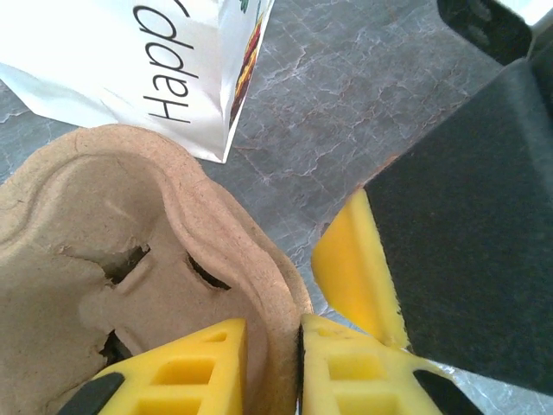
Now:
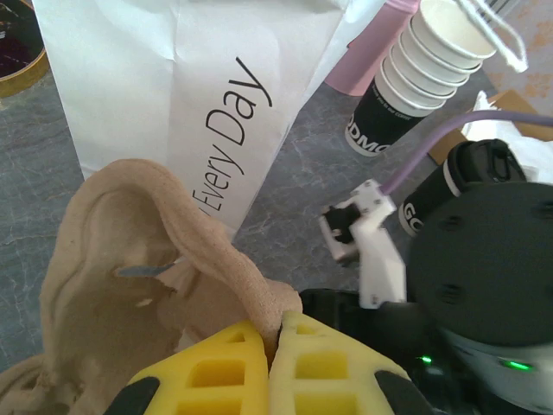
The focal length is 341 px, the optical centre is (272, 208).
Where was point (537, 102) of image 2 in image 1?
out of view
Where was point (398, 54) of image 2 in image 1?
out of view
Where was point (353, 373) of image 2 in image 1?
on the gripper
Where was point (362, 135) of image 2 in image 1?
out of view
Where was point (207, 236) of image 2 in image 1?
moved
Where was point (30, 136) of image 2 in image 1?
out of view
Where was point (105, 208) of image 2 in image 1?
moved
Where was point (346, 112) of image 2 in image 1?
out of view
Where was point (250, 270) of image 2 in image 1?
moved
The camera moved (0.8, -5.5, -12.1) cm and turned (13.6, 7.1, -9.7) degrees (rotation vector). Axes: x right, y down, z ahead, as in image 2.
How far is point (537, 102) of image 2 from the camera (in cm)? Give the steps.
Same point in image 1: out of view, so can't triangulate
Depth ≈ 67.3 cm
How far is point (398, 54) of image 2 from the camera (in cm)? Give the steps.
Same point in image 1: out of view, so can't triangulate
Depth ≈ 34.7 cm
